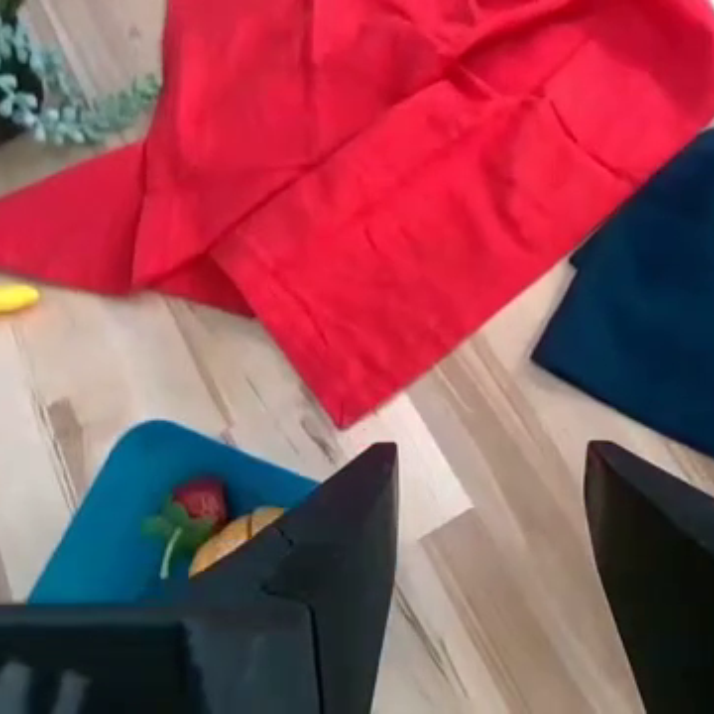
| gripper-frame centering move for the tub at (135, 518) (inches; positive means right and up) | (-6, -5) |
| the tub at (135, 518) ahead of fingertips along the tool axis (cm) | 15 |
